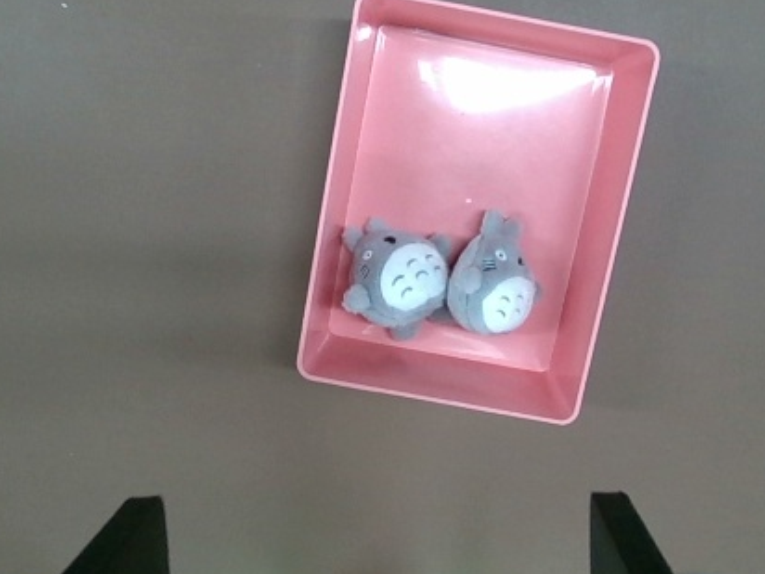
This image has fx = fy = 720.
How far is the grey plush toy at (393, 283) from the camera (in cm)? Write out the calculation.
Real size ≈ 9.1 cm
Edges: (390, 333), (398, 231)
Size in pixels = √((398 − 390)² + (333 − 231)²) = 102 px
Distance = focal length × real size / size in pixels = 720 × 9.1 / 102 = 64.2 cm
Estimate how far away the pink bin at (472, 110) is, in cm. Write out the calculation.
Real size ≈ 24.8 cm
Edges: (328, 181), (616, 236)
Size in pixels = √((616 − 328)² + (236 − 181)²) = 293 px
Distance = focal length × real size / size in pixels = 720 × 24.8 / 293 = 60.9 cm
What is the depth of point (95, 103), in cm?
66.9
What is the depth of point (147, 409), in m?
0.721
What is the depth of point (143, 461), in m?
0.732
